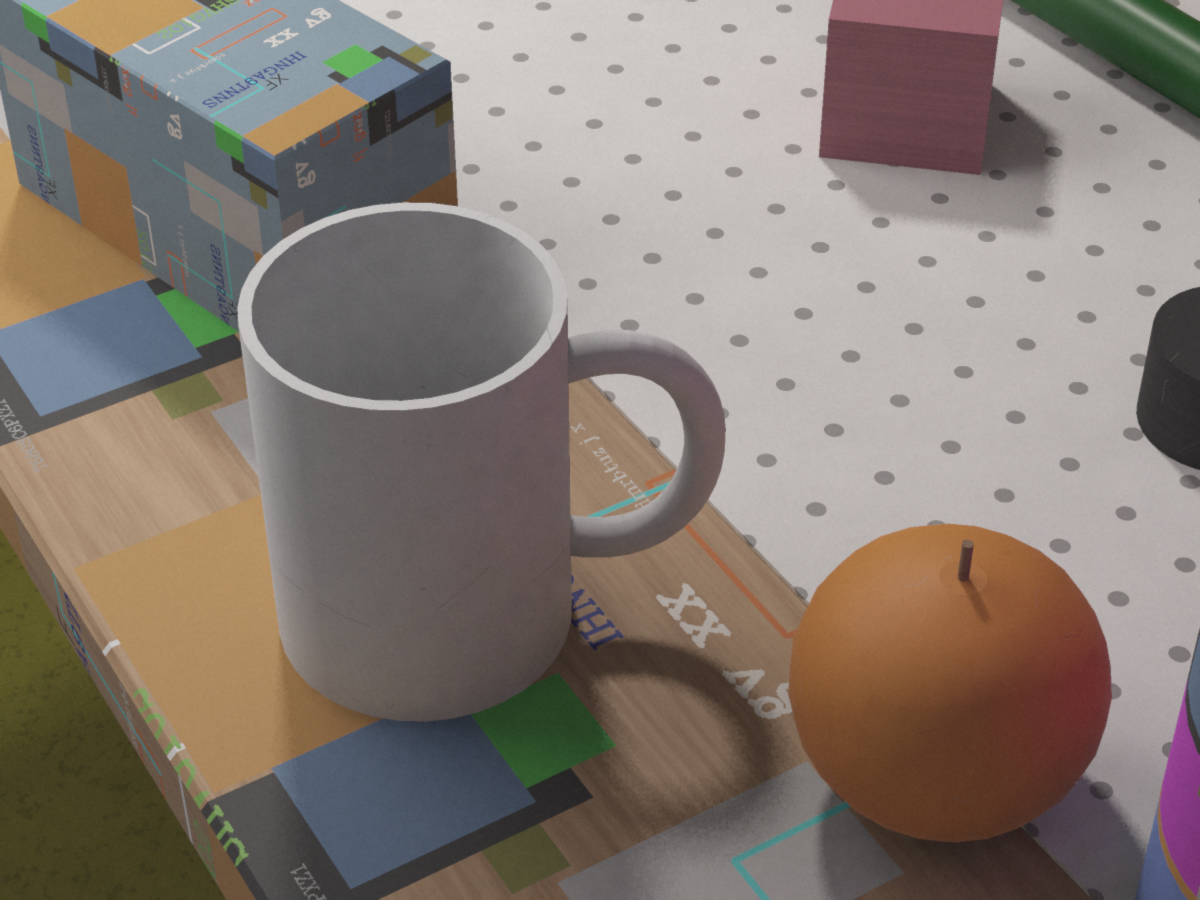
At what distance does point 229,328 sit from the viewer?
26.86 inches

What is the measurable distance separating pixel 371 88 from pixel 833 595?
8.06 inches

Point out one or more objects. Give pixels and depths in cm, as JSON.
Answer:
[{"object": "block", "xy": [909, 82], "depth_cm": 71.6}, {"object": "mug", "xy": [444, 486], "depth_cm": 52.4}]

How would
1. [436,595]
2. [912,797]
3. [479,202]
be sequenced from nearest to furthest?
[912,797] → [436,595] → [479,202]

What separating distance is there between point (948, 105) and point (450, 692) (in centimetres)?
25.9

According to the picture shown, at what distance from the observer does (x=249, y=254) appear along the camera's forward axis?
0.653 metres

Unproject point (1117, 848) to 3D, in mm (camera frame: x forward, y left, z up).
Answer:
(544, -116, -90)

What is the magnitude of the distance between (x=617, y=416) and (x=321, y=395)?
157 mm

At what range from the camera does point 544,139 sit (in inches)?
29.41

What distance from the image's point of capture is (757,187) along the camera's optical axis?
0.728m

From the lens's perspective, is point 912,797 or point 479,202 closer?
point 912,797

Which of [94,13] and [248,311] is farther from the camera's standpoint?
[94,13]

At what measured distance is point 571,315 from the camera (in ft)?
2.244

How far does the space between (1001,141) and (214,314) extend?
9.73 inches

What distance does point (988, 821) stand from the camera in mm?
517

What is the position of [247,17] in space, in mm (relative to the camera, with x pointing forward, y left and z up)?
(667, 97, 119)

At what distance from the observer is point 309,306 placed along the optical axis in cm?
56.5

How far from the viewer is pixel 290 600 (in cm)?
56.8
